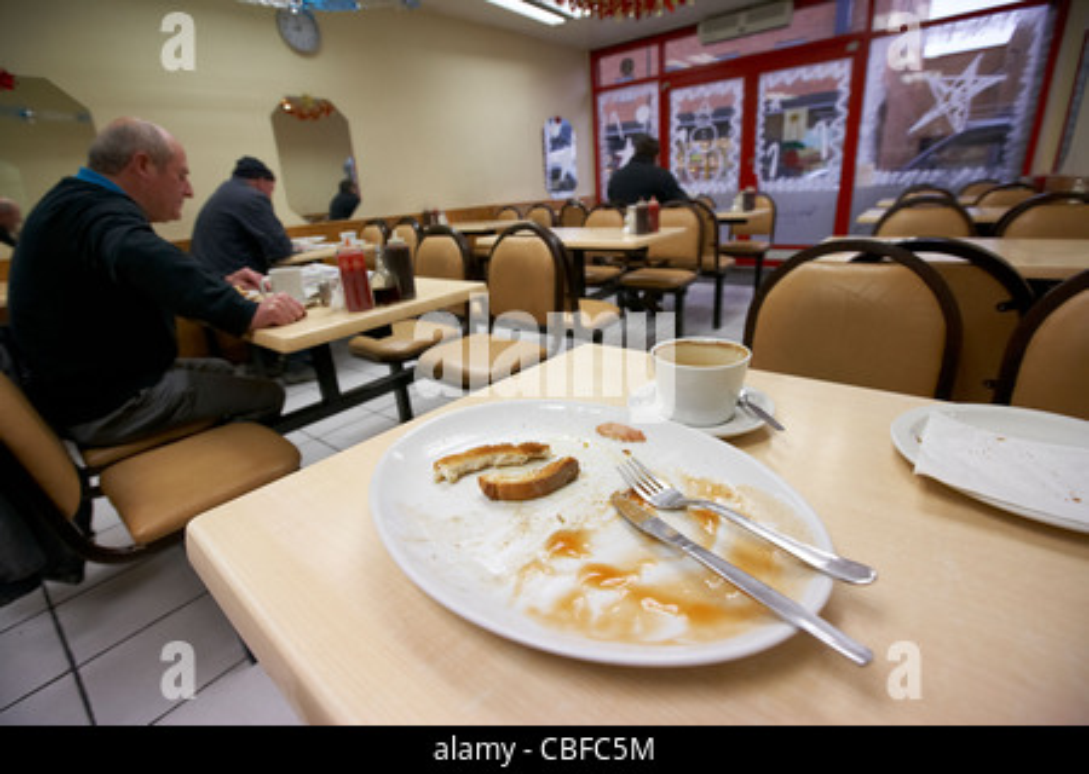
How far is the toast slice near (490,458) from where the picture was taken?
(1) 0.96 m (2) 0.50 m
2
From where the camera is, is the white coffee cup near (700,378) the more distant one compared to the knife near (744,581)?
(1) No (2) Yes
2
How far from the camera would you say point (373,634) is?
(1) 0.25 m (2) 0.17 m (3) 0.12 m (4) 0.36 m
4
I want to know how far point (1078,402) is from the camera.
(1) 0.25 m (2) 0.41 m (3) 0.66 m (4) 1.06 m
3
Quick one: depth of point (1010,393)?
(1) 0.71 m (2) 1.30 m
1
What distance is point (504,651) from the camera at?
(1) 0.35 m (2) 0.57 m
1
